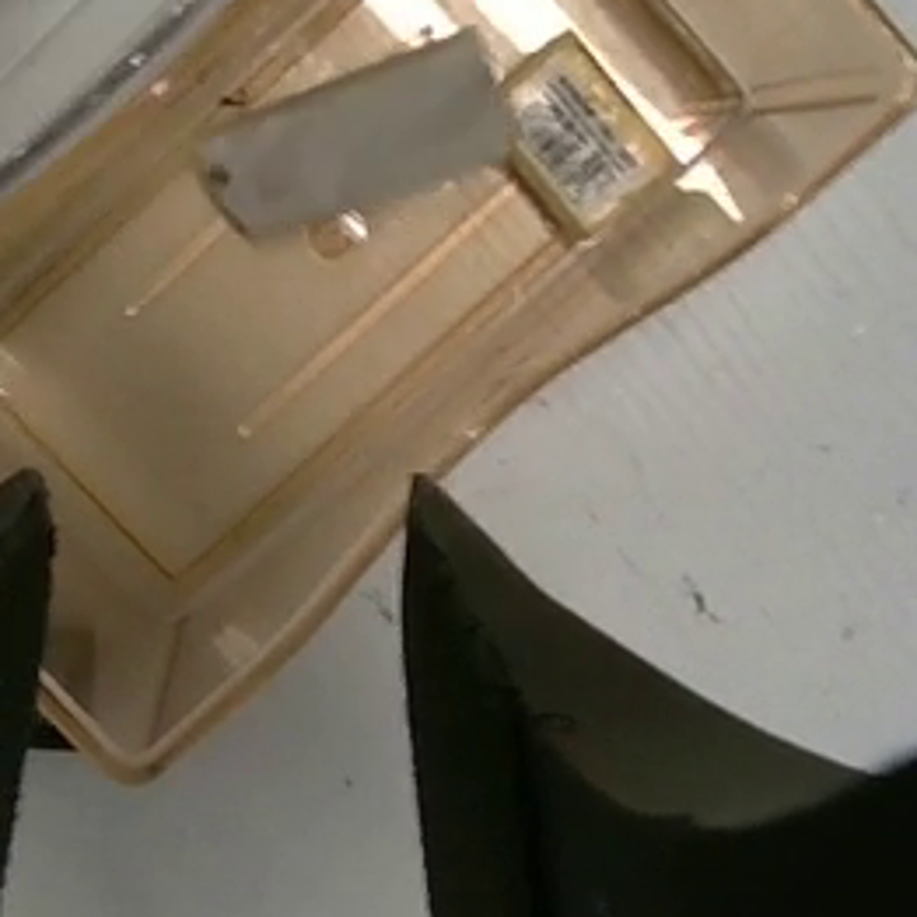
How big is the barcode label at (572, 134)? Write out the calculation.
Real size ≈ 3.2 cm
Edges: (522, 71), (625, 200)
Apparent size = √((625 - 522)² + (200 - 71)²) = 165 px
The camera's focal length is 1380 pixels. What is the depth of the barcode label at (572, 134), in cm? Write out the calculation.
Depth = focal length × real size / apparent size = 1380 × 3.2 / 165 = 26.8 cm
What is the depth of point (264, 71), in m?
0.260
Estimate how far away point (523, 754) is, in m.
0.081
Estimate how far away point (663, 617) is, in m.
0.272
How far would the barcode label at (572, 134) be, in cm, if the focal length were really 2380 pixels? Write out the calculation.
Depth = focal length × real size / apparent size = 2380 × 3.2 / 165 = 46.2 cm
